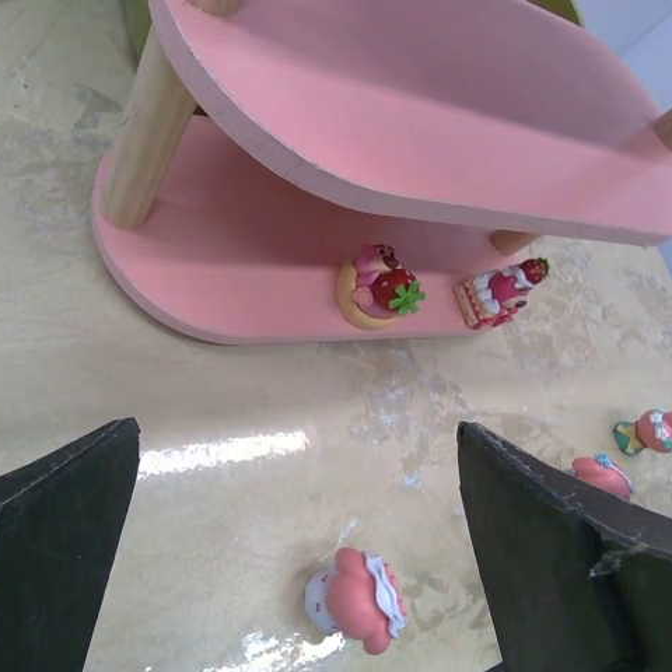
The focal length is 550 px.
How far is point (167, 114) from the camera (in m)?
0.255
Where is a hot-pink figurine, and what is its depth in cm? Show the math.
Position in the image: (598, 469)
Edges: (575, 459), (631, 484)
Size in pixels = √((631 − 575)² + (484 − 459)²) = 61 px
True size ≈ 4.9 cm
Depth = focal length × true size / size in pixels = 550 × 4.9 / 61 = 44.2 cm
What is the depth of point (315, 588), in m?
0.334
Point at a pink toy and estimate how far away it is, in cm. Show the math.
Position in the image: (352, 598)
Edges: (324, 568), (393, 637)
Size in pixels = √((393 − 324)² + (637 − 568)²) = 98 px
True size ≈ 5.9 cm
Depth = focal length × true size / size in pixels = 550 × 5.9 / 98 = 33.1 cm
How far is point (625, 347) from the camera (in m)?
0.637
